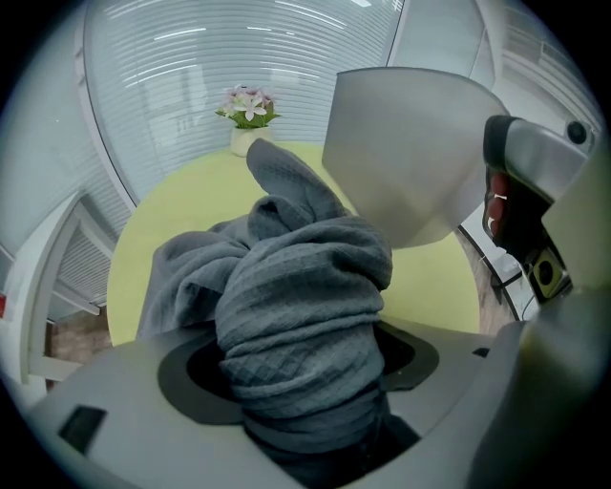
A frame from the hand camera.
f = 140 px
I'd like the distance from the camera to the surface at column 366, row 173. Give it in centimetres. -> 21.3 centimetres
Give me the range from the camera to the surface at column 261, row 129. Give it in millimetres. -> 321 millimetres
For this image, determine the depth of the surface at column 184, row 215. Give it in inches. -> 7.8 inches
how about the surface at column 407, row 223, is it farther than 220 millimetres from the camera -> No
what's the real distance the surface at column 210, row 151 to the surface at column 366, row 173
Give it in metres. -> 0.537 metres
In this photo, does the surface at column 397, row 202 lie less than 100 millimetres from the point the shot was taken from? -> No
